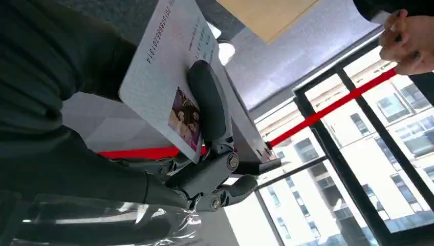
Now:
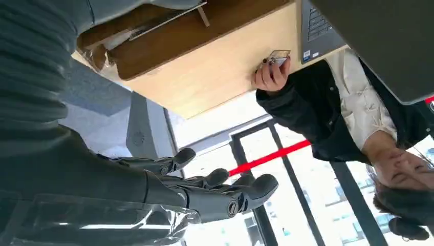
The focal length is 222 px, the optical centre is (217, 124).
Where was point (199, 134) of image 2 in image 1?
[259, 95]
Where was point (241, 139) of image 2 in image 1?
[305, 93]
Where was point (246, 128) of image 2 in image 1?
[310, 80]
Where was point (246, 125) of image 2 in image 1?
[309, 75]
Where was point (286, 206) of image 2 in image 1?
[372, 155]
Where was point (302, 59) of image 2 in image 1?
out of view
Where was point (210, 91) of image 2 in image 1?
out of view
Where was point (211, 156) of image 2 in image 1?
[276, 116]
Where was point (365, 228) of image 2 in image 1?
out of view
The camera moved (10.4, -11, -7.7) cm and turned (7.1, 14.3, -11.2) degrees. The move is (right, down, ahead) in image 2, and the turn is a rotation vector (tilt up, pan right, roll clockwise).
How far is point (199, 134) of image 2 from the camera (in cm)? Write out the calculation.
Same point in image 1: (259, 95)
Lens distortion: small
Corrected for the turn = (259, 95) rotated by (-7.1, -14.3, 11.2) degrees = (205, 126)
Disparity in y = 126 − 134 = -8 px, too small to triangulate
Depth ≈ 321.9 cm
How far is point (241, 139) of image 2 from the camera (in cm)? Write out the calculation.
Same point in image 1: (305, 93)
Lens distortion: small
Corrected for the turn = (305, 93) rotated by (-7.1, -14.3, 11.2) degrees = (247, 133)
Disparity in x = 247 − 241 = 6 px, too small to triangulate
Depth ≈ 368.2 cm
